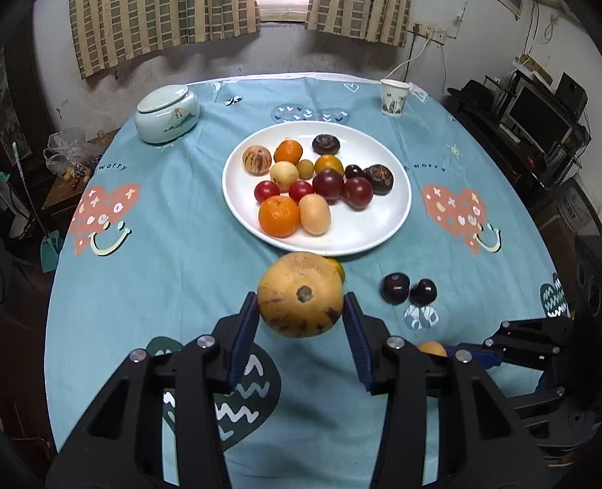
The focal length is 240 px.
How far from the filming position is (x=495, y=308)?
24.4cm

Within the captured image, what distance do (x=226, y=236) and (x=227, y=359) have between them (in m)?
0.214

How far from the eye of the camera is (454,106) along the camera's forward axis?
0.990 m

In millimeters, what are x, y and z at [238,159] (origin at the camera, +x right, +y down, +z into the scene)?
(-89, -121, 313)

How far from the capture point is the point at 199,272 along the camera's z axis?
0.801 feet

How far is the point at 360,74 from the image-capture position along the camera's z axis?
94.3cm

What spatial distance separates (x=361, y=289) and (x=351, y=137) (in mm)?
253

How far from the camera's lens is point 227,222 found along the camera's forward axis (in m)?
0.282

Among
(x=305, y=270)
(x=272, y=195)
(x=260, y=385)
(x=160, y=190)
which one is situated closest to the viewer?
(x=305, y=270)

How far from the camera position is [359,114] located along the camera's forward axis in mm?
448

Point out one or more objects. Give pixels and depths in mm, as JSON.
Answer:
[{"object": "lidded pale ceramic jar", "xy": [167, 114], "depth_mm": 320}, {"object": "large tan fruit", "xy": [300, 294], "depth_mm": 110}, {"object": "white plate", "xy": [392, 220], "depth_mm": 280}, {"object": "paper cup", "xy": [393, 96], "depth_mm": 421}]

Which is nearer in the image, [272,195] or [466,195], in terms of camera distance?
[272,195]

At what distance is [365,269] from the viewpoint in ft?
0.867

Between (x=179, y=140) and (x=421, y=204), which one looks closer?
(x=421, y=204)

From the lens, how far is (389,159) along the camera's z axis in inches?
12.97

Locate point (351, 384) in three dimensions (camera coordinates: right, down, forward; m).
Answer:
(0.049, 0.137, 0.197)

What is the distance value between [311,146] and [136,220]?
292 mm

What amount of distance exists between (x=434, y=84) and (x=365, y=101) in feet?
3.148
